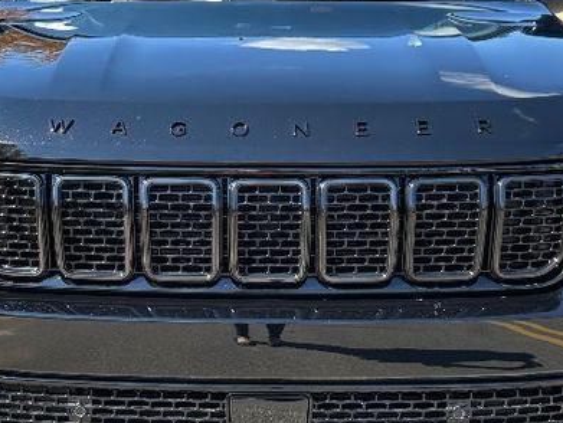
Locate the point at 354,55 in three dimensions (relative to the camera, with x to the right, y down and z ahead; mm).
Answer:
(168, -358, 2361)

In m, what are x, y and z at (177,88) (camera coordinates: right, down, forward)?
(-0.22, -0.26, 2.13)

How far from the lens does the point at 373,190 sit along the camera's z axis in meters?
2.06

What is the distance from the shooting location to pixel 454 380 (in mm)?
2087

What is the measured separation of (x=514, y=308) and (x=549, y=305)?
74 millimetres

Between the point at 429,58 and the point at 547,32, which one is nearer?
the point at 429,58

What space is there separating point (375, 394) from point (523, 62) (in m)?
0.86

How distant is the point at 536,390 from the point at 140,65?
3.57 feet

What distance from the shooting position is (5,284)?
6.89 feet

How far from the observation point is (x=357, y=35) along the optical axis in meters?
2.58

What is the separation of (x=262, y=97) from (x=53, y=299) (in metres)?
0.59

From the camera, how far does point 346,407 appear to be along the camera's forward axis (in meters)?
2.10

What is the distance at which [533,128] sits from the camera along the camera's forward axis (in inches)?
83.1

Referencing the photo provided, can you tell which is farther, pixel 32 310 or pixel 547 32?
pixel 547 32

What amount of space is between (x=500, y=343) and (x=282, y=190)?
530 mm

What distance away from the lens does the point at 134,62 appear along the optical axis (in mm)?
2281

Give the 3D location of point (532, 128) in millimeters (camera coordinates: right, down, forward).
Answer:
(508, -168, 2109)

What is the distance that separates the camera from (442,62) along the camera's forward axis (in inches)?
91.6

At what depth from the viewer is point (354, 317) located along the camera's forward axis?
80.8 inches

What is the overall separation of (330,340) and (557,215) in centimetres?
54

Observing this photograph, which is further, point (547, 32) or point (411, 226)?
point (547, 32)
